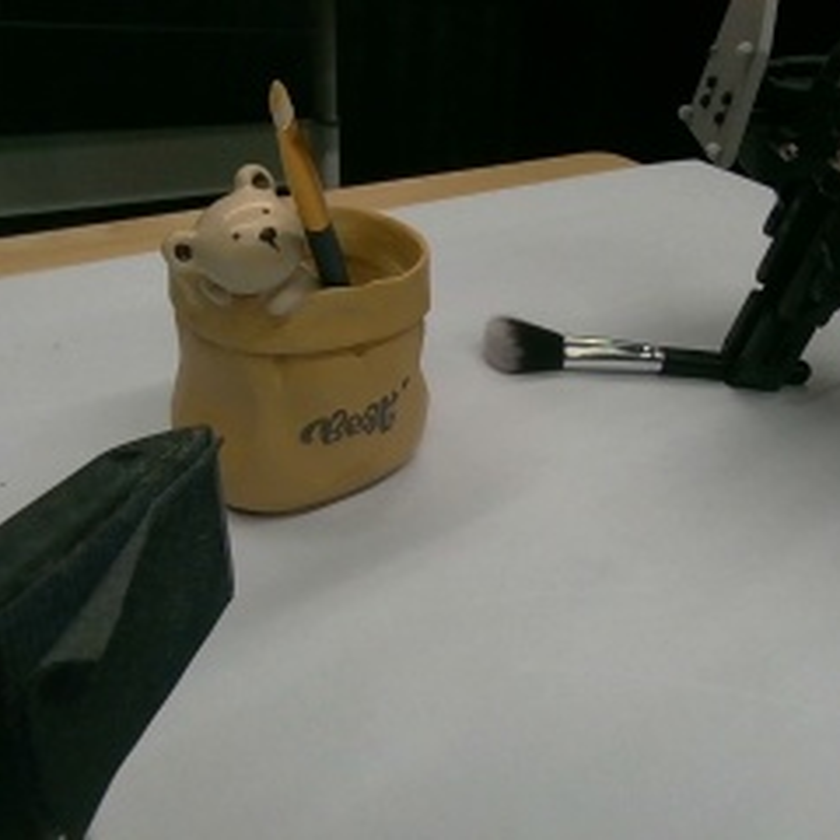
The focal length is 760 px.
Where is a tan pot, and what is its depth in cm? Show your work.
Position in the image: (306, 386)
Endpoints: (178, 362), (416, 356)
Size in pixels = √((416 - 178)² + (362 - 356)²) = 238 px
Physical size ≈ 7.2 cm
Depth = focal length × physical size / size in pixels = 760 × 7.2 / 238 = 23.0 cm
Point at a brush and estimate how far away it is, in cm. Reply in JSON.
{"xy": [299, 173], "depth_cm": 17.0}
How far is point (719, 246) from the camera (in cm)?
50.3
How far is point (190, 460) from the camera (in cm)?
7.7
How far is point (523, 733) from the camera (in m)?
0.192
